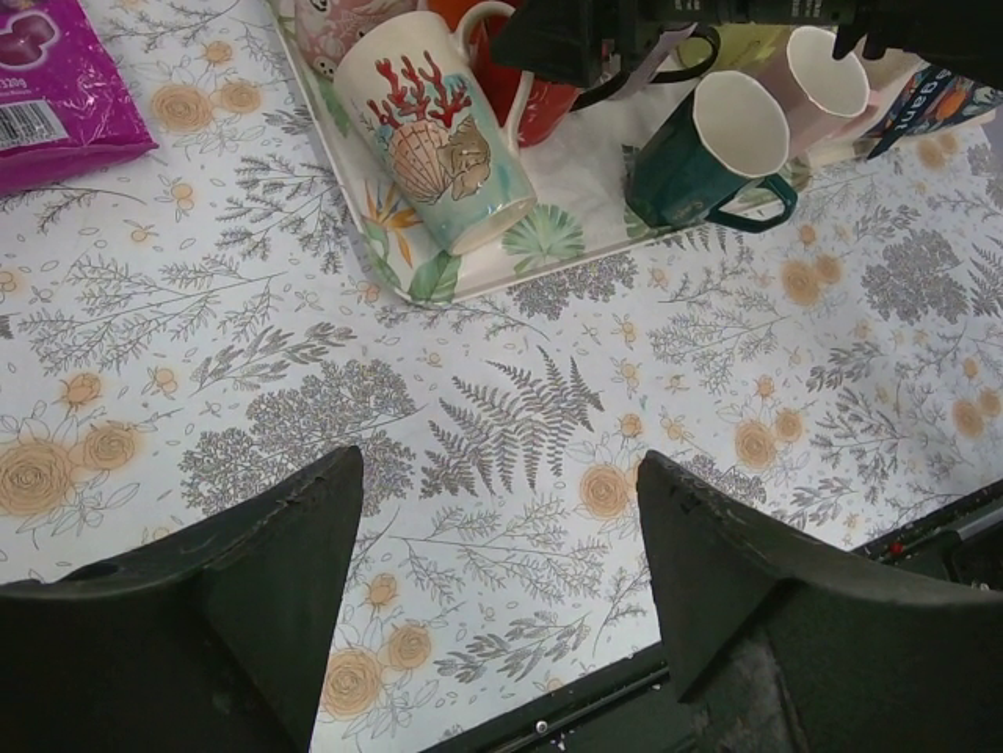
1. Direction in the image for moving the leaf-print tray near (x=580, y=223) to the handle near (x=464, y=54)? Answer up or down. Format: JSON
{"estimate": "up"}
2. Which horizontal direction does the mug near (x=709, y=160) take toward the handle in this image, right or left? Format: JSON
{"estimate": "left"}
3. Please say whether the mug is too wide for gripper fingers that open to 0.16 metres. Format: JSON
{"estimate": false}
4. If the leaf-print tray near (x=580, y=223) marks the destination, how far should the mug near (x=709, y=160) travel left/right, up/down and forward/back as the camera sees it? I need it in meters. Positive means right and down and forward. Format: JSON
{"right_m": -0.079, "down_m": 0.023, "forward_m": 0.082}
